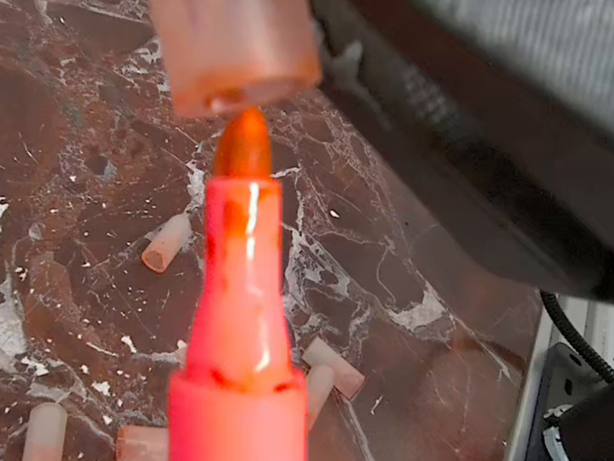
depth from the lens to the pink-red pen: 2.1 inches.
